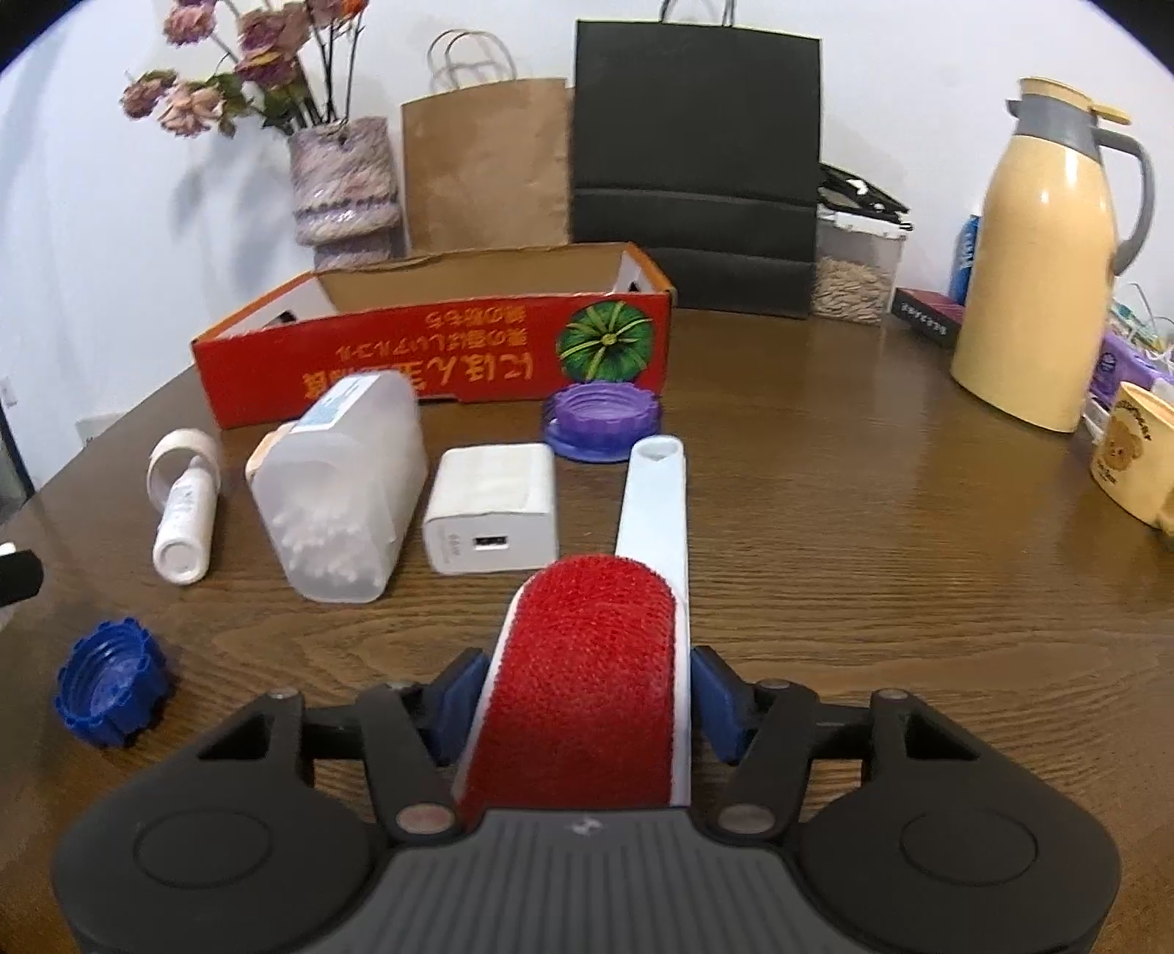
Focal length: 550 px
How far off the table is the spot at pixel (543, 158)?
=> about 0.162 metres
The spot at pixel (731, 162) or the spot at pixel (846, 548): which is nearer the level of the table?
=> the spot at pixel (846, 548)
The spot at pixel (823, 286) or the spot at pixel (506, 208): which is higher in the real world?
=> the spot at pixel (506, 208)
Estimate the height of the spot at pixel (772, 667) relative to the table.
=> about 0.000 metres
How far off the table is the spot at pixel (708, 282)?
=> about 0.030 metres
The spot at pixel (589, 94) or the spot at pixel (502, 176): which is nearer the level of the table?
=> the spot at pixel (502, 176)
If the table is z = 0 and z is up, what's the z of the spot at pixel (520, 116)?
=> about 0.215 metres
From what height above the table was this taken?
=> about 0.144 metres
